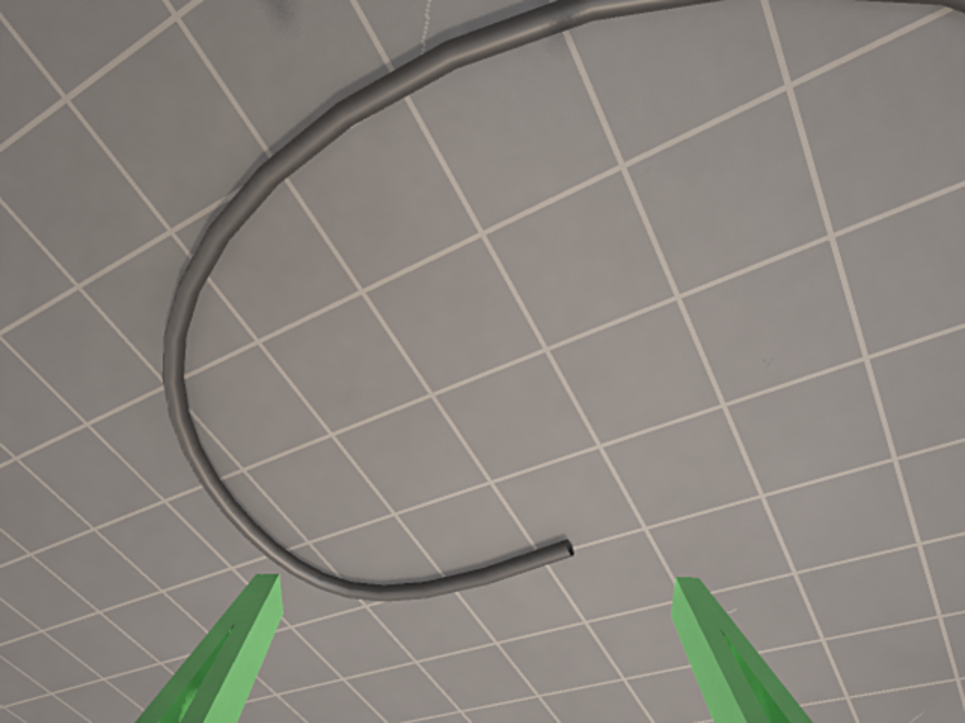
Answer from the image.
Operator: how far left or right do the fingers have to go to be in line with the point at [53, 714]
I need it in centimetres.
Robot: Left: 24.6 cm.
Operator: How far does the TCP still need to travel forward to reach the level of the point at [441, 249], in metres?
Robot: About 0.119 m.
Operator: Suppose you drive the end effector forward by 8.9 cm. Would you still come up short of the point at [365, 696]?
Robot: Yes.
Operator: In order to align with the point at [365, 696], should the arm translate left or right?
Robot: Left.
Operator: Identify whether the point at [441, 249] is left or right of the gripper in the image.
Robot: Left.
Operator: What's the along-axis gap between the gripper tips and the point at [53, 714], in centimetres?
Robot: About 21.8 cm.
